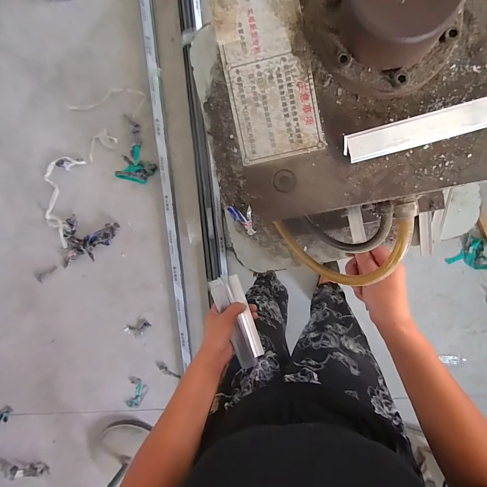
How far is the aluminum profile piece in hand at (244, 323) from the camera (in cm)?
53.7
